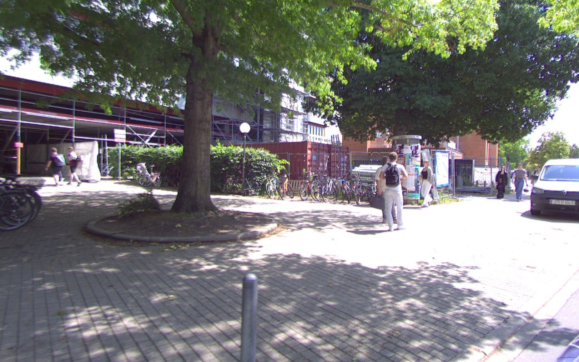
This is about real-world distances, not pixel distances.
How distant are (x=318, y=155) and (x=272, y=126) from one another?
18.0 m

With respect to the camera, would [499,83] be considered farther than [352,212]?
Yes

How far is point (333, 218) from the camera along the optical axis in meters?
9.50

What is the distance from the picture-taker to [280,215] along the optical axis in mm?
9474

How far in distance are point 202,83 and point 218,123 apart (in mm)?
22135

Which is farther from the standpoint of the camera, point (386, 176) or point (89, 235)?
point (386, 176)

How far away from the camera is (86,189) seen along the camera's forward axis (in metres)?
14.7

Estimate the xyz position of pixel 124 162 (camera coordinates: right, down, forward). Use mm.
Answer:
(-9185, -983, 19936)

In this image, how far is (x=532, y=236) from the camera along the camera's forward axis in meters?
7.65

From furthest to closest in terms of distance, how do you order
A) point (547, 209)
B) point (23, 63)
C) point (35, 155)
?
point (35, 155) → point (547, 209) → point (23, 63)

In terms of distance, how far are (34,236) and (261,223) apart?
13.3ft

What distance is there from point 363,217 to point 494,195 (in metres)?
11.4

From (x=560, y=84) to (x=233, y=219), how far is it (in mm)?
22615

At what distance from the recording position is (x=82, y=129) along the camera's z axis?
2568cm

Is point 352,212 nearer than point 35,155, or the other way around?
point 352,212

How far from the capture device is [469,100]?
25.4m

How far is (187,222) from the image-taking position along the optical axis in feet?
22.6

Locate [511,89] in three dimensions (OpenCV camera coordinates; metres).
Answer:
(15.52, -6.15, 24.33)

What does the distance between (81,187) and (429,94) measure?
19.9 meters

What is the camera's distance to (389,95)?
77.7 ft

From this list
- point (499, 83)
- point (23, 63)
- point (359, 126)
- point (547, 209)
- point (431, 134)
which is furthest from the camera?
point (359, 126)

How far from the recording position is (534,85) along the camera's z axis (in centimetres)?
2166

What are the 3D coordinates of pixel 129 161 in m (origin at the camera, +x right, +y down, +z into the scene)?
(-9.12, -1.06, 20.39)
